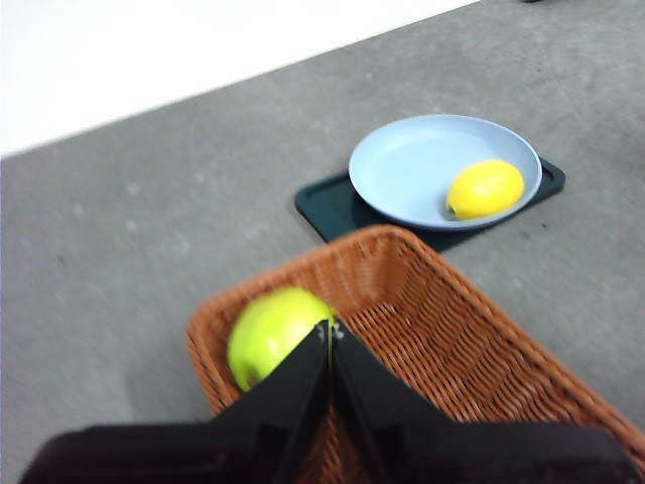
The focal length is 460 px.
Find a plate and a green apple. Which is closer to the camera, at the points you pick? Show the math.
Plate: pixel (413, 166), depth ≈ 54.3 cm
Green apple: pixel (273, 331), depth ≈ 29.7 cm
Compare the depths: 29.7 < 54.3
Closer to the camera: green apple
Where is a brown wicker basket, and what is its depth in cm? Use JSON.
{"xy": [454, 344], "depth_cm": 34.3}
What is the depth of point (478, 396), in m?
0.324
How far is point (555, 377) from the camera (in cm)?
27.9
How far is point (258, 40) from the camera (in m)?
0.743
